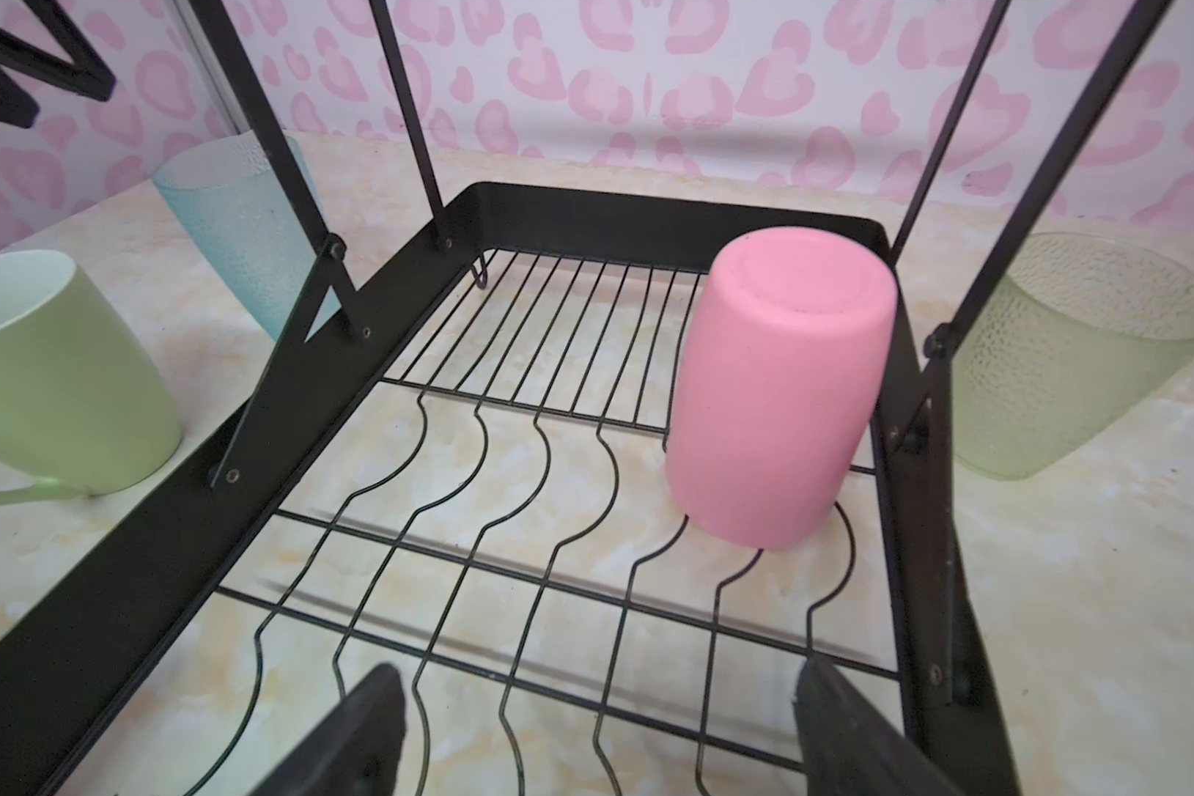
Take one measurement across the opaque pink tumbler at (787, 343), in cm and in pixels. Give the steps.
True size ≈ 12.1 cm
Edges: (731, 541), (820, 230)
Apparent size = √((820 − 731)² + (541 − 230)²) = 323 px
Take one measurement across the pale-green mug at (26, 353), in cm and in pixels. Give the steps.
True size ≈ 11.9 cm
Edges: (16, 252), (41, 499)
Apparent size = √((41 − 16)² + (499 − 252)²) = 248 px
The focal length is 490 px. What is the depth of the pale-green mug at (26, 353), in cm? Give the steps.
Distance = focal length × true size / apparent size = 490 × 11.9 / 248 = 23.5 cm
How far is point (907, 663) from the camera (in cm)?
17.9
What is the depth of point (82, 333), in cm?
23.6
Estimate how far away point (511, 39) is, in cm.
53.7
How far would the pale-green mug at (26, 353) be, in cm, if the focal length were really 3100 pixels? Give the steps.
Distance = focal length × true size / apparent size = 3100 × 11.9 / 248 = 148.8 cm
